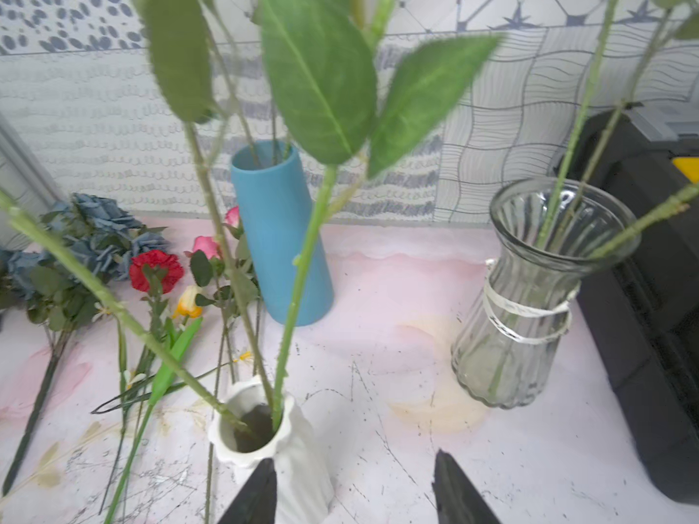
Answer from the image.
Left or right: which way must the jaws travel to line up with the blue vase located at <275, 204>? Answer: left
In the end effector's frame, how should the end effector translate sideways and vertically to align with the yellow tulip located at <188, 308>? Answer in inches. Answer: left 9.0in / down 5.5in
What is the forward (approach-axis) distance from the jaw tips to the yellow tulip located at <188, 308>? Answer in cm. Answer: 33.0cm
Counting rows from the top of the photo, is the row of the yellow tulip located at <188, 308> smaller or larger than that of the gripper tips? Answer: smaller
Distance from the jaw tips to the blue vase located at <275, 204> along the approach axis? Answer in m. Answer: 0.267m
